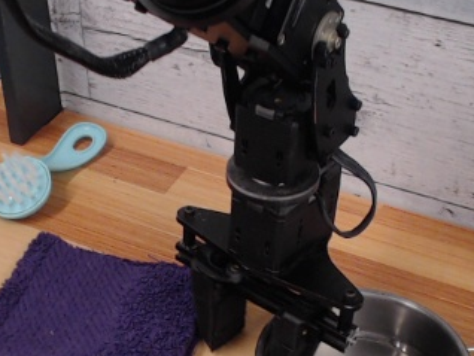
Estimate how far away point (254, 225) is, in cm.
39.1
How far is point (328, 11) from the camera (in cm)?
32.6
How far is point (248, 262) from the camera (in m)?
0.406
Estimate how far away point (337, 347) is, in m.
0.405
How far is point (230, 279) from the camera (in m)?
0.430
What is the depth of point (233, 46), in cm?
31.5
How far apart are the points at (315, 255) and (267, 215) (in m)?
0.041
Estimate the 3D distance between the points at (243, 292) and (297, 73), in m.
0.130
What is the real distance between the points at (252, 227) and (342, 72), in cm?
7.8
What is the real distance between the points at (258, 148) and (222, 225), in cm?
6.8
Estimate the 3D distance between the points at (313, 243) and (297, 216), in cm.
2.8
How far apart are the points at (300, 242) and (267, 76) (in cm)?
7.4
